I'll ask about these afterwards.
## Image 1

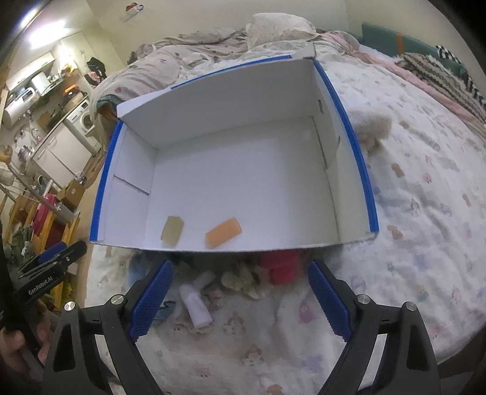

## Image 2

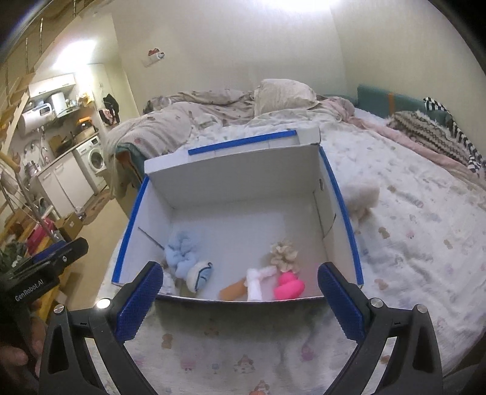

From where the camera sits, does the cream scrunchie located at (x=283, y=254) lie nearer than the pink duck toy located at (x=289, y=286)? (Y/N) N.
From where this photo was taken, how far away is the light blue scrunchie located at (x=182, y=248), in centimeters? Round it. ~33 cm.
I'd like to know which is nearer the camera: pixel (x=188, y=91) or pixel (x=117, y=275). Pixel (x=117, y=275).
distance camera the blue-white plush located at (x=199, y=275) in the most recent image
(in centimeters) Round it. ~28 cm.
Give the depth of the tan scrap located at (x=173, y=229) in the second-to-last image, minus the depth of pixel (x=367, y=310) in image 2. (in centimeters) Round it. 23 cm.
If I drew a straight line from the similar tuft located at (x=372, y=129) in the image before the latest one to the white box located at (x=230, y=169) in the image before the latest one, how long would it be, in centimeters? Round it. ~24 cm.
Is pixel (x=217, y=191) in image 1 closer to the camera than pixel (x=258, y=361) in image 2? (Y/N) N.
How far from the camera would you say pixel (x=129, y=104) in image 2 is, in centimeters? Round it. ~288 cm.
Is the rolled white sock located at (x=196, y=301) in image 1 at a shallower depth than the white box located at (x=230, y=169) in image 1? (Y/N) Y.
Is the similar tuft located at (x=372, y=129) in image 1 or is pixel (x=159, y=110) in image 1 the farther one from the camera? Pixel (x=159, y=110) in image 1.
